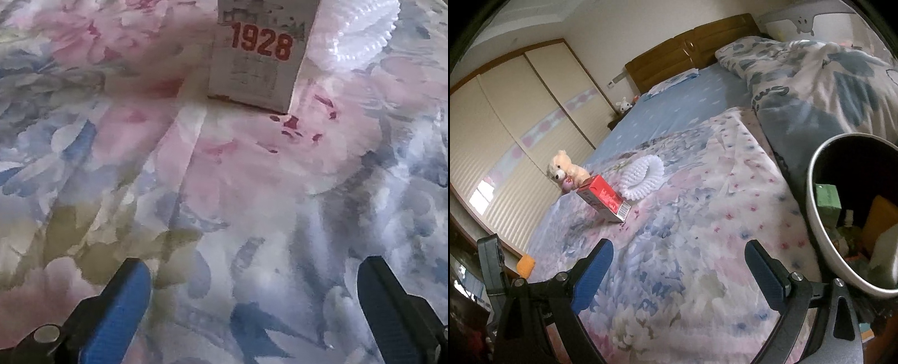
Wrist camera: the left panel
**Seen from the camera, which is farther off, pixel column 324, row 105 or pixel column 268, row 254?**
pixel column 324, row 105

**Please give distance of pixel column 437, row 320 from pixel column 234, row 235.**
8.9 cm

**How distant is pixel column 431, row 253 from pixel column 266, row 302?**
8.2 cm

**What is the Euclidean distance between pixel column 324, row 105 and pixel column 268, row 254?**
9.9 cm

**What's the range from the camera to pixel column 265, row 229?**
15.2 cm

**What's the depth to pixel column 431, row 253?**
14.8 cm

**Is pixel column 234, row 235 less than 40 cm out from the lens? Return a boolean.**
true

